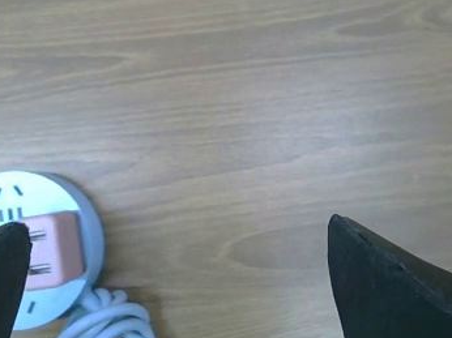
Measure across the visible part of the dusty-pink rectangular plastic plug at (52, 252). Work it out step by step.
Real size ≈ 3.9 cm
Endpoints: (50, 214), (55, 287)
Apparent size = √((55 - 50)² + (287 - 214)²) = 73 px
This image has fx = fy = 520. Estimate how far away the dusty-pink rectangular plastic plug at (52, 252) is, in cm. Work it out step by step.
Distance from the camera = focal length · real size / apparent size = 520 · 3.9 / 73 = 27.8 cm
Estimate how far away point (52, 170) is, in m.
0.355
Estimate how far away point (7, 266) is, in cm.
13.5
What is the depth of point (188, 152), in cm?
35.2
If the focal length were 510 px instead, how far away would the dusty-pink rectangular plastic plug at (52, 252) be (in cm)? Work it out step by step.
Distance from the camera = focal length · real size / apparent size = 510 · 3.9 / 73 = 27.2 cm
